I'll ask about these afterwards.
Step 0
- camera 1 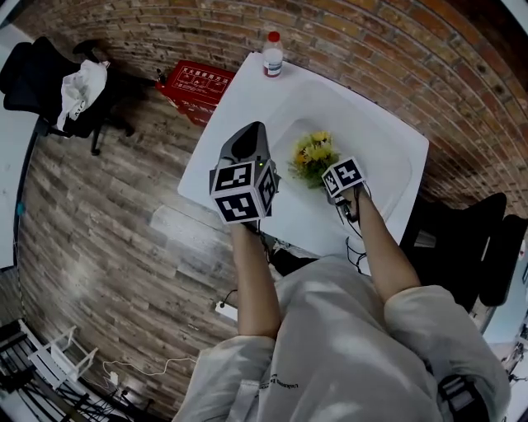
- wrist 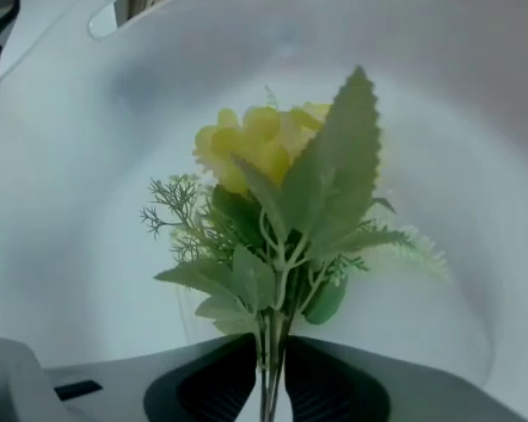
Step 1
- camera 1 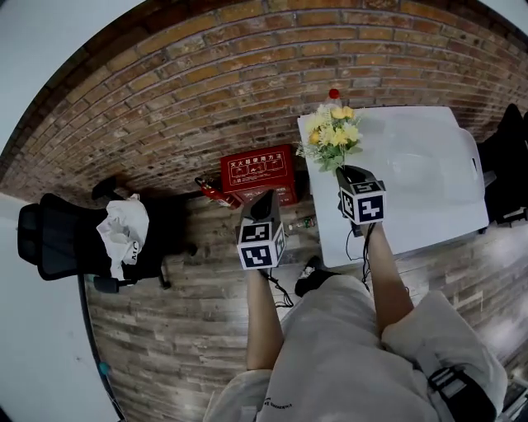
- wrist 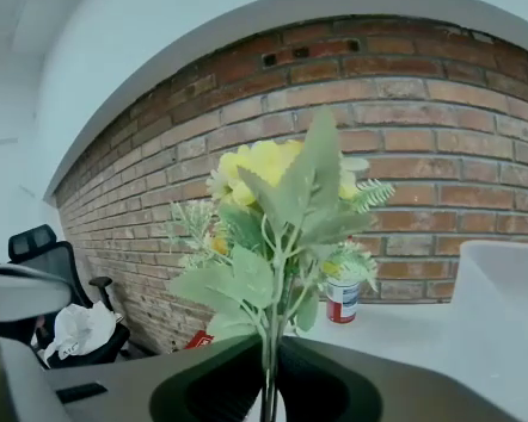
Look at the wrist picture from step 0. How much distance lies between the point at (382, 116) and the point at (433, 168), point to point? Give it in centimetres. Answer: Estimated: 9.9 centimetres.
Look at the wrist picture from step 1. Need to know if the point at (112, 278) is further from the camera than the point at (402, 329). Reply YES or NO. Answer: YES
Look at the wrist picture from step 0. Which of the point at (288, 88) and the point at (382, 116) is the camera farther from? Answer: The point at (288, 88) sits farther back.
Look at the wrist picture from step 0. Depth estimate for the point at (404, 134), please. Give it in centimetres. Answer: I'd estimate 18.7 centimetres.
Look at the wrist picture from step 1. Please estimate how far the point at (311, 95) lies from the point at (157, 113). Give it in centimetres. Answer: Somewhere around 48.3 centimetres.
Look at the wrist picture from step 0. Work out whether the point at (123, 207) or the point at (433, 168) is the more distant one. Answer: It's the point at (123, 207).
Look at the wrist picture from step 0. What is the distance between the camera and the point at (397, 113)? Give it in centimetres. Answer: It's roughly 20.6 centimetres from the lens.
